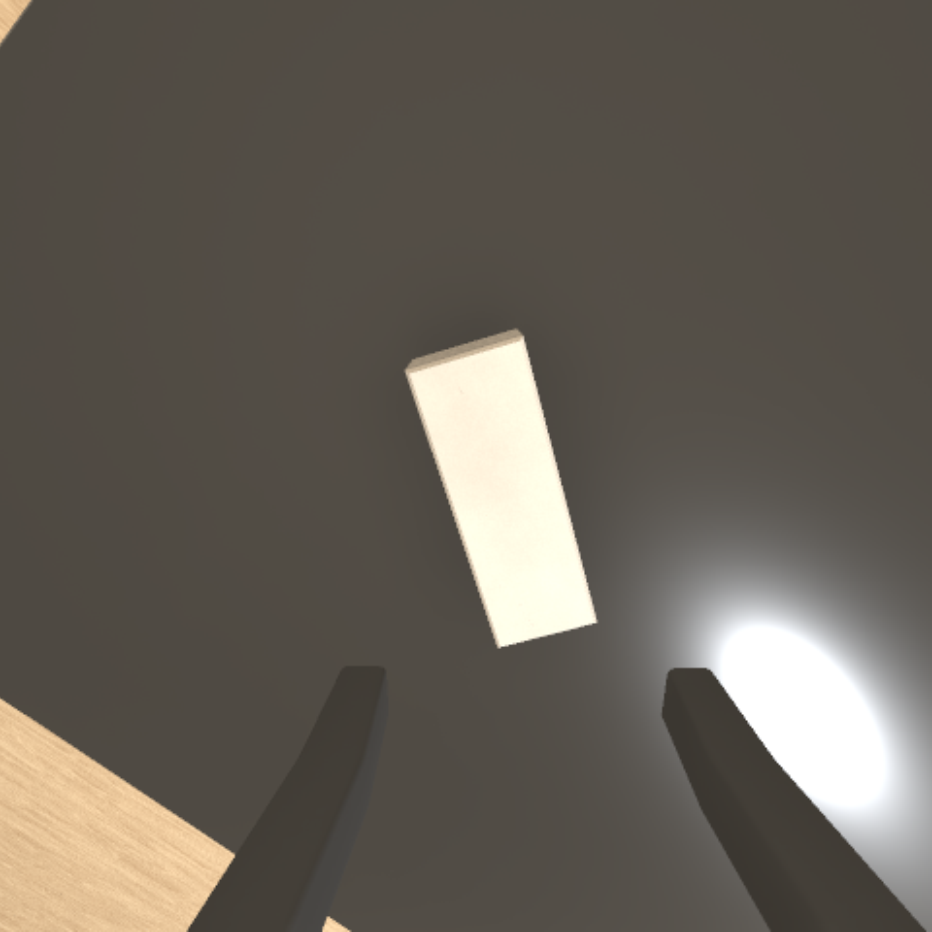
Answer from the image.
In the gripper's forward direction, the gap from the tips to the block measures 3 in.
The left/right displacement of the spot at (109, 666) relative to the tool tip is 7 in to the left.
The along-axis distance from the fingertips to the spot at (505, 342) works out to 3 in.
In the gripper's forward direction, the gap from the tips to the spot at (109, 666) measures 4 in.
